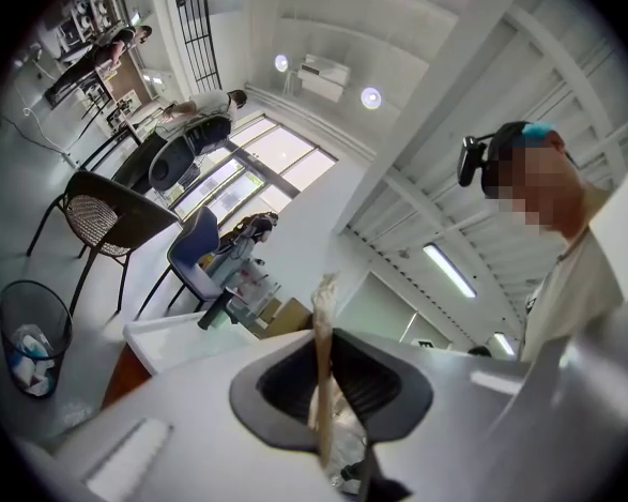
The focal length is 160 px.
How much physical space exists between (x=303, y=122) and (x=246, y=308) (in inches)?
206.53

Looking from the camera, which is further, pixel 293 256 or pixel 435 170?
pixel 293 256

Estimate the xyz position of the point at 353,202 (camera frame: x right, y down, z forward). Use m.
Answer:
(0.602, -0.741, 2.380)

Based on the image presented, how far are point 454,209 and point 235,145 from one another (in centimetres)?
537.6

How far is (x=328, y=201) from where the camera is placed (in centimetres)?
368.2

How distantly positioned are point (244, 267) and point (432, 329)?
4723mm

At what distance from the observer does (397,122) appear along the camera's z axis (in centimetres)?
108.0

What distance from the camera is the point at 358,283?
335.2 centimetres

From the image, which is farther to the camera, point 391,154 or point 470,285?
point 470,285

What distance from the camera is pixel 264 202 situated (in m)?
3.763

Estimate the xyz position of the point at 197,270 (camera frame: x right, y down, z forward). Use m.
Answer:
(-0.874, 0.142, 1.072)

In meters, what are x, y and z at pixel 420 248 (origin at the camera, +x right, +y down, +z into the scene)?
(1.801, -0.038, 2.416)

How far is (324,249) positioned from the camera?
341.4 centimetres

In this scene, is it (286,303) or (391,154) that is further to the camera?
(286,303)

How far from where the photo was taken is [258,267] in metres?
2.676

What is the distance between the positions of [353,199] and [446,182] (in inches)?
50.03

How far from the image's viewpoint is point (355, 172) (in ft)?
12.955

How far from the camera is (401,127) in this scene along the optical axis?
3.592 feet

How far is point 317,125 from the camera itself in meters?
4.061

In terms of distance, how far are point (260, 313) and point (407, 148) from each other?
3.422m

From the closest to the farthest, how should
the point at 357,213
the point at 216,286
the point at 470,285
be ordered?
the point at 216,286
the point at 470,285
the point at 357,213

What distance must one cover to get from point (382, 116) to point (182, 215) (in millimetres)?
5514

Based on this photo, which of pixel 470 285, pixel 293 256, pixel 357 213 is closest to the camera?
pixel 470 285
